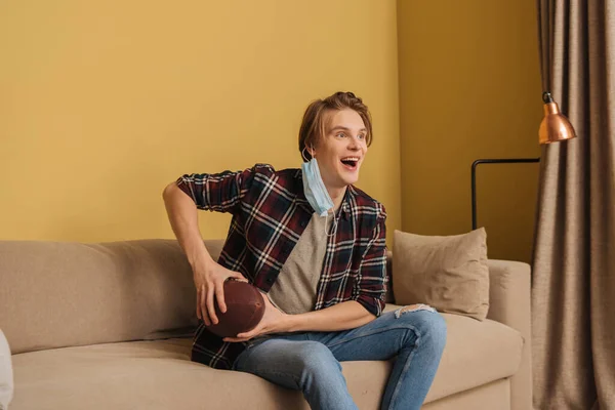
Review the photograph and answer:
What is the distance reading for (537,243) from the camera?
3219mm

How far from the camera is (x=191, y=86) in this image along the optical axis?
3047 millimetres

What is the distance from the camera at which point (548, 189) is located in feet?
10.5

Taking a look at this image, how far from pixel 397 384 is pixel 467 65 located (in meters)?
2.27

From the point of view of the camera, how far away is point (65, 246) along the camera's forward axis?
2.28 meters

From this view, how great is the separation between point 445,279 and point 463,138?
1.26 m

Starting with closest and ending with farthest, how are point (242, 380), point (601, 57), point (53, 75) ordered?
point (242, 380) → point (53, 75) → point (601, 57)

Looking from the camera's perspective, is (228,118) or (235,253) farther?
(228,118)

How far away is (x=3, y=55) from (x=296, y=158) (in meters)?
1.43

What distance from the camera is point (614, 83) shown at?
304 cm

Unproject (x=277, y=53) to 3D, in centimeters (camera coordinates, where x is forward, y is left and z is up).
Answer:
(342, 14, 69)

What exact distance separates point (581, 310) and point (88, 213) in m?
2.03

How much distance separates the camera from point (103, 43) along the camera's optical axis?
275cm

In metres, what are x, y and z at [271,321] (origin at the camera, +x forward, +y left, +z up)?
(1.92, 0.09, -0.30)

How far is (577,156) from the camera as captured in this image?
317 cm

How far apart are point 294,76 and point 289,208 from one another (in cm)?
151

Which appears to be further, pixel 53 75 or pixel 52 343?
pixel 53 75

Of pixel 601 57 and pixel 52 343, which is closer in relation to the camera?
pixel 52 343

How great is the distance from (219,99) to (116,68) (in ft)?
1.67

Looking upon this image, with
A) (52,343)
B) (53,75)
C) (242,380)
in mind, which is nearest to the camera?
(242,380)

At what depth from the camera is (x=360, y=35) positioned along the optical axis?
12.8 feet

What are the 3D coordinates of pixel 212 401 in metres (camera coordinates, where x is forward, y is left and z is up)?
(1.73, 0.22, -0.45)

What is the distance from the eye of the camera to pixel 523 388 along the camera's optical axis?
2.87 meters
